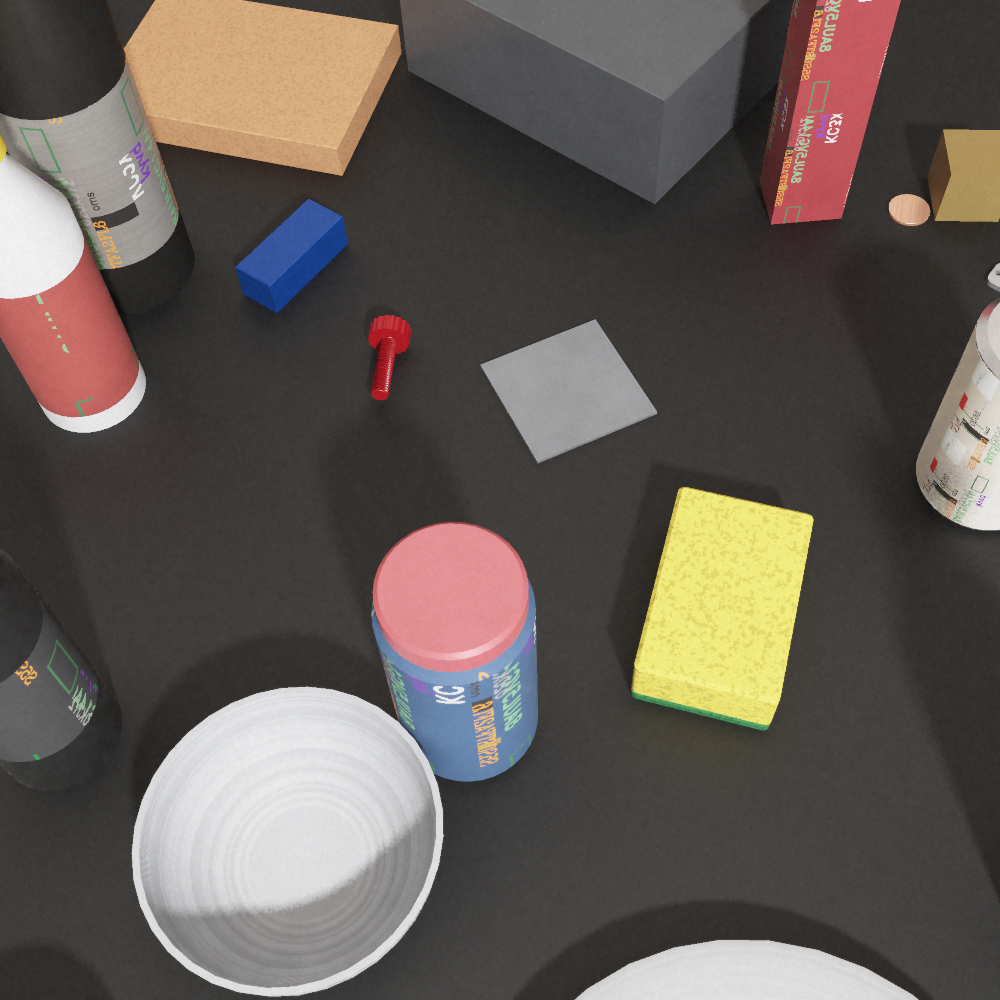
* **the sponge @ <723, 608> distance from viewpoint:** 60.9 centimetres
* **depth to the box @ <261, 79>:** 83.5 centimetres
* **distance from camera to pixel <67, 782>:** 60.5 centimetres
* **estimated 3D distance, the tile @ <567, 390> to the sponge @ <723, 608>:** 17.4 centimetres
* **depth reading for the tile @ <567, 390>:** 72.2 centimetres
